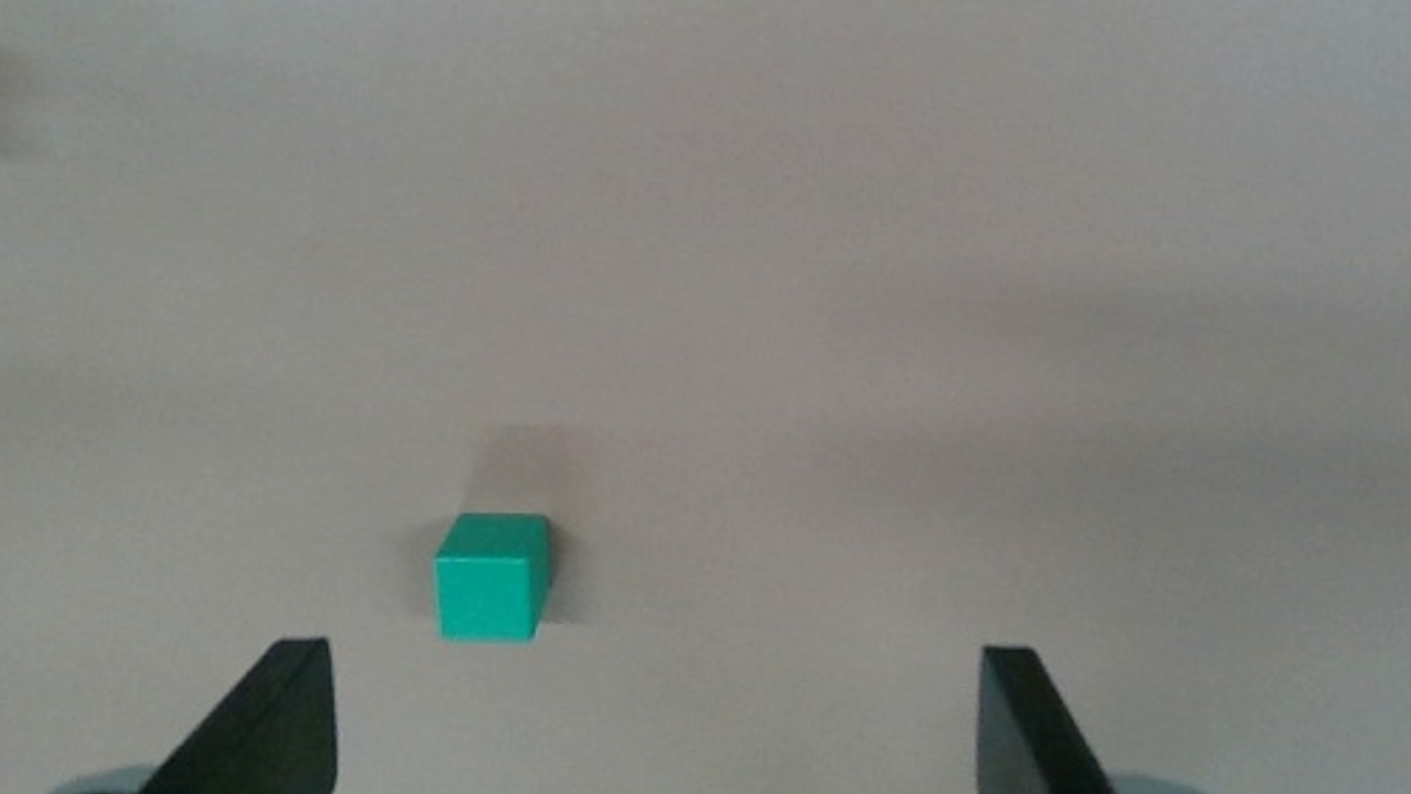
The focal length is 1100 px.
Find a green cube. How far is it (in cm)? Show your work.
Position in the image: (488, 577)
Edge pixels: (494, 514), (494, 642)
Size in the image = 642 - 514 = 128 px
Real size ≈ 6.7 cm
Distance = focal length * real size / size in the image = 1100 * 6.7 / 128 = 57.6 cm
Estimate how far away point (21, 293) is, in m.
0.579
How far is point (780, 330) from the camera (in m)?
0.579
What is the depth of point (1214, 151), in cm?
55.3
